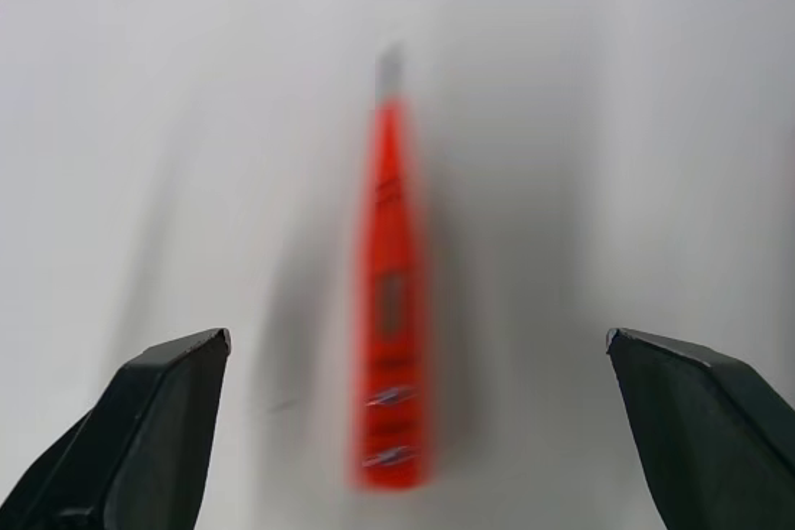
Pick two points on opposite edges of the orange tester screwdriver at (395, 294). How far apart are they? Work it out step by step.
True size ≈ 9.8 cm
Opposite edges: (390, 487), (401, 97)
Size in the image = √((401 - 390)² + (487 - 97)²) = 390 px
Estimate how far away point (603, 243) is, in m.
0.138
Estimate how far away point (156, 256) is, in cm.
14.7
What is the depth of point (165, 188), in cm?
15.1
